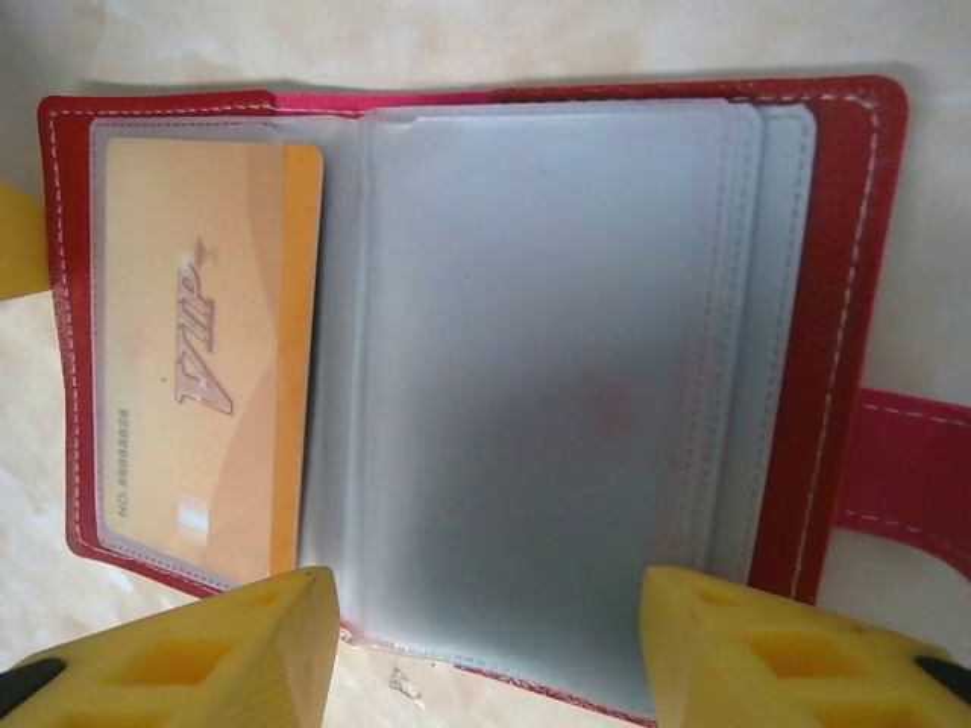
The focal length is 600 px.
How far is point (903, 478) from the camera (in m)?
0.09
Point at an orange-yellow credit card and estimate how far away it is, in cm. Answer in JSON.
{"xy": [210, 223], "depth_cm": 11.3}
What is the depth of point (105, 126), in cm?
12.2
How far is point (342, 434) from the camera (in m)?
0.11
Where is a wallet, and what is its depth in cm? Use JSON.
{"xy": [578, 370], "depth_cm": 9.3}
